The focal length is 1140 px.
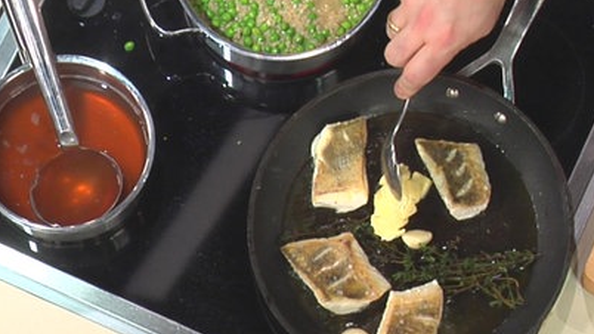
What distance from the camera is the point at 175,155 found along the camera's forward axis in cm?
162

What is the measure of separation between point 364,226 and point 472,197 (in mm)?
153

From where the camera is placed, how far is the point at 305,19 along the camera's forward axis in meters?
1.60

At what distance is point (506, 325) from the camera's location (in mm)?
1535

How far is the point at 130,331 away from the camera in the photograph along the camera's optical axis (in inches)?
61.6

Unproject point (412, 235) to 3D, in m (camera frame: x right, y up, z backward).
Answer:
(0.16, -0.09, -1.55)

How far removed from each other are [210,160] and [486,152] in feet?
1.29

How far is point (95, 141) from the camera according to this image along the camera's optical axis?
1.57 meters

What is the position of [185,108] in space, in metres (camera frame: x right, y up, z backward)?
(-0.16, 0.08, -1.65)

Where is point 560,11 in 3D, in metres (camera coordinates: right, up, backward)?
(0.39, 0.23, -1.67)

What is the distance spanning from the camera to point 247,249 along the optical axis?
159 centimetres

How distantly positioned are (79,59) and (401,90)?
0.44 m

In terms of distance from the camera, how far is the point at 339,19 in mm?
1608

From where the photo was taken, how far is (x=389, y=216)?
5.07ft

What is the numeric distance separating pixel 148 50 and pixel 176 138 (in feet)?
0.46

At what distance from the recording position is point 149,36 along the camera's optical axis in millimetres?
1674

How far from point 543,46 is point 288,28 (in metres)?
0.38

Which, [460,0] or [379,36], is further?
[379,36]

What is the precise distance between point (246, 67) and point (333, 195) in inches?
8.8
